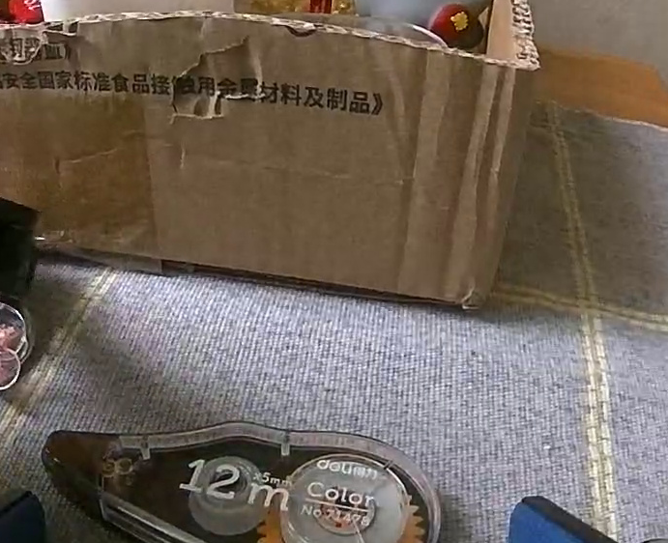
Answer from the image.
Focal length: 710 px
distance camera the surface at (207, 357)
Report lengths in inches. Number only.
7.5
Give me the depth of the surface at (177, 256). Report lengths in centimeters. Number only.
20.9
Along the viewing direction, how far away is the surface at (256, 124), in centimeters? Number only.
18.0
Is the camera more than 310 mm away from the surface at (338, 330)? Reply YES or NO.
NO
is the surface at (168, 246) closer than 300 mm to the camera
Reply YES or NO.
YES
